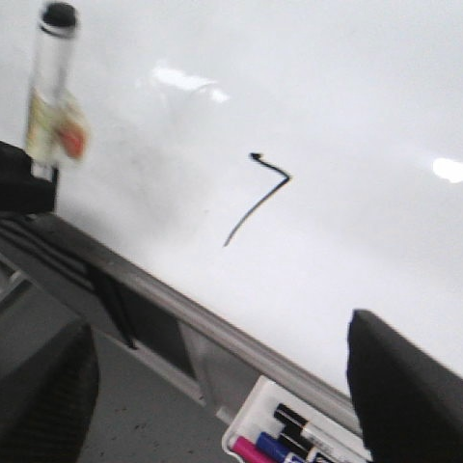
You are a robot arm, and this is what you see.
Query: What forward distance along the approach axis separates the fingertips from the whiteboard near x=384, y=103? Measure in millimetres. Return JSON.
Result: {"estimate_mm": 169}
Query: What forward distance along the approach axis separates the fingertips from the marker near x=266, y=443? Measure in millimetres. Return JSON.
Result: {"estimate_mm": 234}
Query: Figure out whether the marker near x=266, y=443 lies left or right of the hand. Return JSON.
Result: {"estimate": "right"}
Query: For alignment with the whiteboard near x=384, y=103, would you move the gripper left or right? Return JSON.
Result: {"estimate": "right"}
